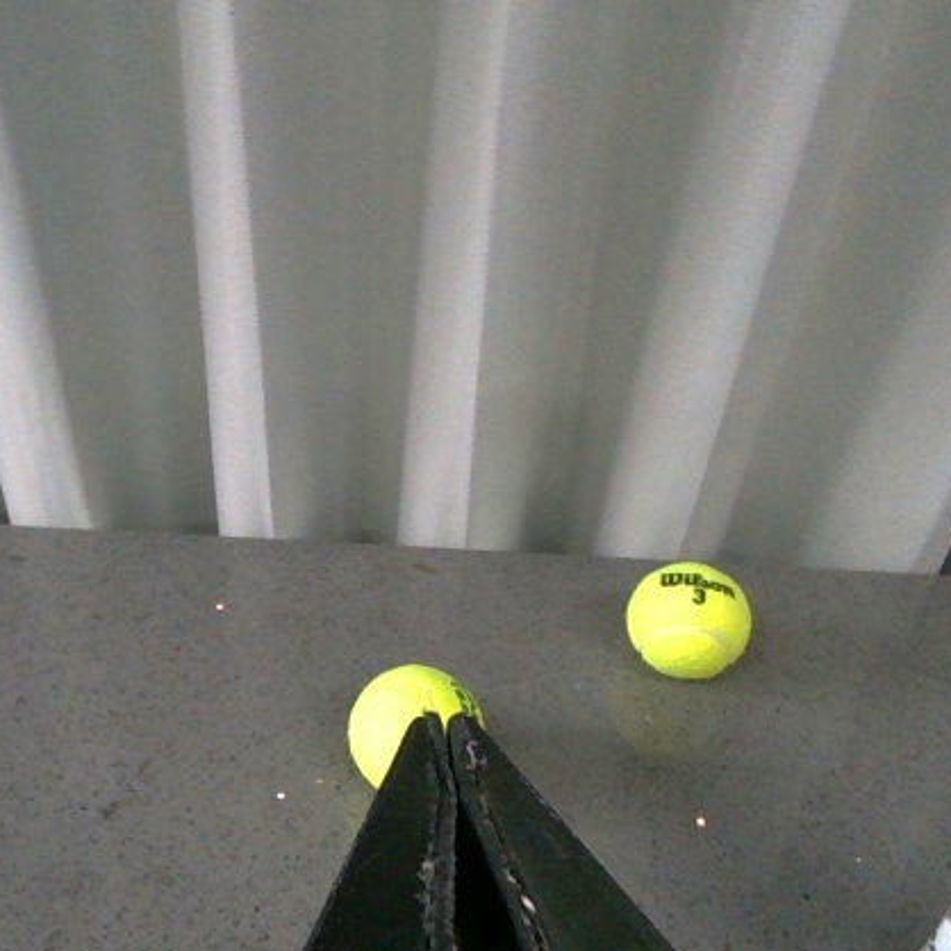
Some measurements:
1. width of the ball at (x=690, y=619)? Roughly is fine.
69 mm
